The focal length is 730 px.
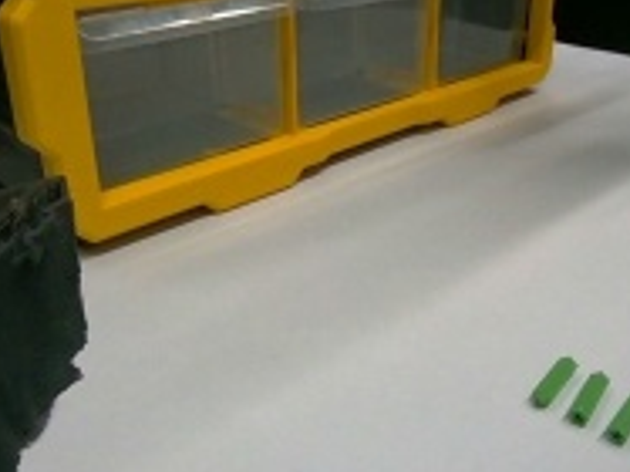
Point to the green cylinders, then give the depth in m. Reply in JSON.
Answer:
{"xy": [591, 399], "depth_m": 0.241}

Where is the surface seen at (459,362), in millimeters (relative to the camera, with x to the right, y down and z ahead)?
(52, 45, 264)

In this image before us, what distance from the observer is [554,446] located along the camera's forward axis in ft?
0.742

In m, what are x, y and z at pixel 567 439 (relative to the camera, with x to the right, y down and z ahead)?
(0.079, 0.064, 0.228)

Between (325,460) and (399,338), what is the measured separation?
0.067 m

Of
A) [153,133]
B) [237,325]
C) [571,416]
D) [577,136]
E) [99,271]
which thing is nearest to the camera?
[571,416]

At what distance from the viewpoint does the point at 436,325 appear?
0.284 metres

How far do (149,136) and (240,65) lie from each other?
60 mm

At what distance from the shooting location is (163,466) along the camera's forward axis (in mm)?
224

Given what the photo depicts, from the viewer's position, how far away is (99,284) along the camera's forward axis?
0.317m

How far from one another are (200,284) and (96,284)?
0.044 meters

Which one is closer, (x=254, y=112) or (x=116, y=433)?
(x=116, y=433)

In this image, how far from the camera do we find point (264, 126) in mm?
394

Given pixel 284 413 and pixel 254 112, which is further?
pixel 254 112

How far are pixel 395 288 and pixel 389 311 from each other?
0.019 metres

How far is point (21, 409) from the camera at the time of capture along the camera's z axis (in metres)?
0.084

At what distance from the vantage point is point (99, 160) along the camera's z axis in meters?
0.336

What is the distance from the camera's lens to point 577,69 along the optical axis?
612 mm
